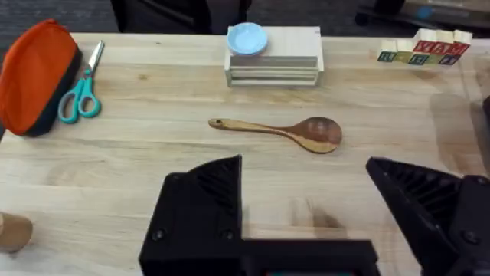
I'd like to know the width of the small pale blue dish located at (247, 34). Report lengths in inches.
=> 3.0 inches
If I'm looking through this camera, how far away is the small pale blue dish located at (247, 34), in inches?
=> 21.2 inches
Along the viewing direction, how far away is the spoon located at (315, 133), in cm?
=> 50.0 centimeters
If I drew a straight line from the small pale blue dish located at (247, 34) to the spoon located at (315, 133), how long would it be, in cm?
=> 22.9 centimeters
